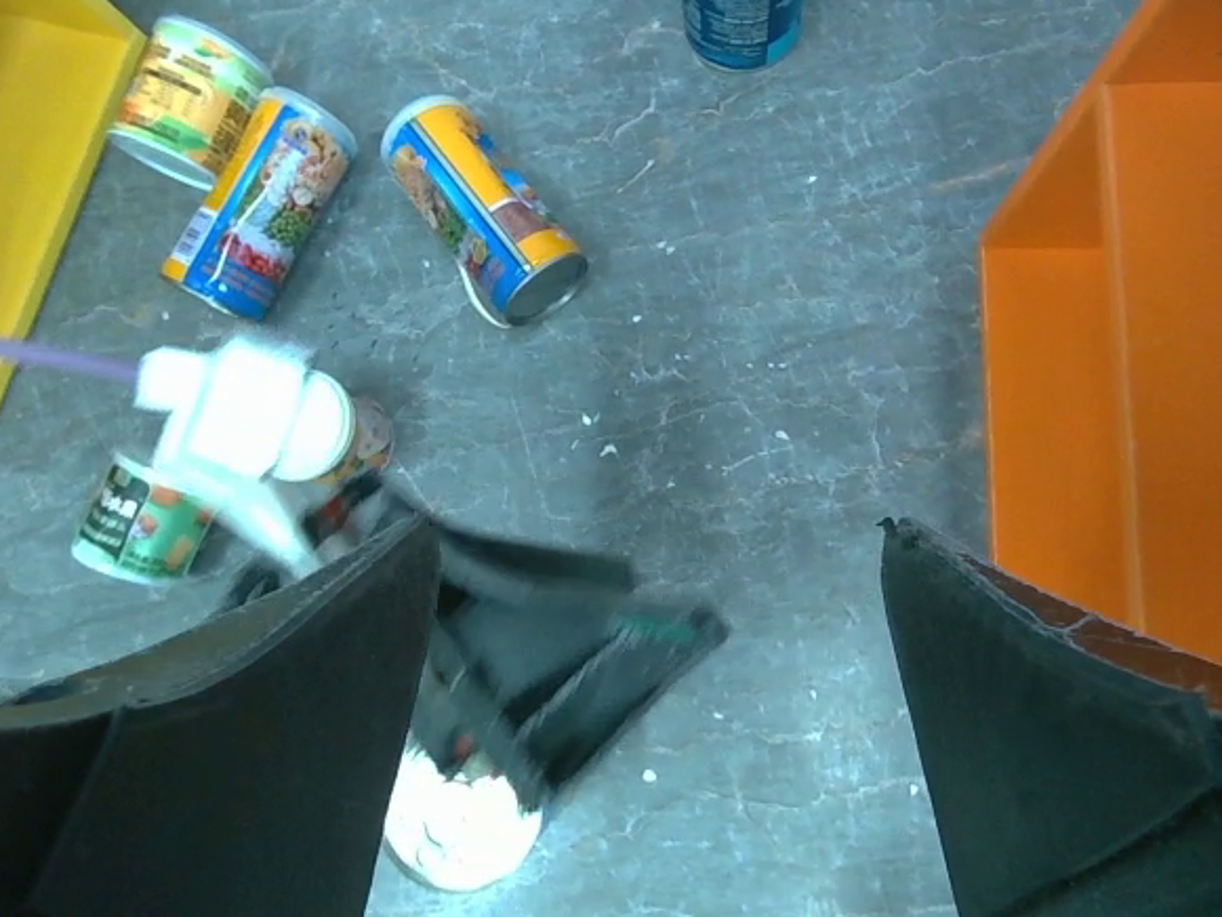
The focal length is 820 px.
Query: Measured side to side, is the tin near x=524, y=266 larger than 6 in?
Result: no
